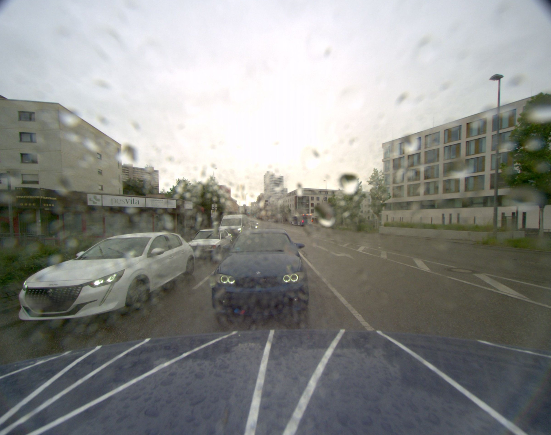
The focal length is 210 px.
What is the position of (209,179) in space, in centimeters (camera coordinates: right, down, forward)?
(-1695, -975, 5350)

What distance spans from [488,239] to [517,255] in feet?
11.9

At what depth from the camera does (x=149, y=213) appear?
19.2 meters

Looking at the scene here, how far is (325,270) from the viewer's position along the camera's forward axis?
7.17 metres

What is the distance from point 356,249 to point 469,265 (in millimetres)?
5175

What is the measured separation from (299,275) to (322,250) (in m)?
8.45

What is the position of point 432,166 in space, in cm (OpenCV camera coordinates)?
(3245, -1049, 4370)

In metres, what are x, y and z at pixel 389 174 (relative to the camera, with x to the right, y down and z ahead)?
(27.69, -10.22, 51.25)

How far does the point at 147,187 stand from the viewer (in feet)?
221

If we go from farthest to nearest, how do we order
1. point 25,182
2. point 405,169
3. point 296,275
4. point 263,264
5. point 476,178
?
point 405,169, point 476,178, point 25,182, point 263,264, point 296,275

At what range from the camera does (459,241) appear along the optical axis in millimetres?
14440

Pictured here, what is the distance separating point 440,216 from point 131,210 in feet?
170

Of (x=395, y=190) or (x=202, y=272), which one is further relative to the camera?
(x=395, y=190)

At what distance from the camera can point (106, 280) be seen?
344cm

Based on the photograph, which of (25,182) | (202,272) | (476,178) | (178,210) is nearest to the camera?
(202,272)

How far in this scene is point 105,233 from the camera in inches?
644

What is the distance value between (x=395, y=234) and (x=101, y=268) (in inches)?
877

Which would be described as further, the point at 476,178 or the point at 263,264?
the point at 476,178

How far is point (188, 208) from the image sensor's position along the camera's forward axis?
73.2 feet

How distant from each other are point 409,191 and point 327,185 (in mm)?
19443

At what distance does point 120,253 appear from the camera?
17.9 feet

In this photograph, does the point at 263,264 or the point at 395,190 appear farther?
the point at 395,190

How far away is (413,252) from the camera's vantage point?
10.5 metres
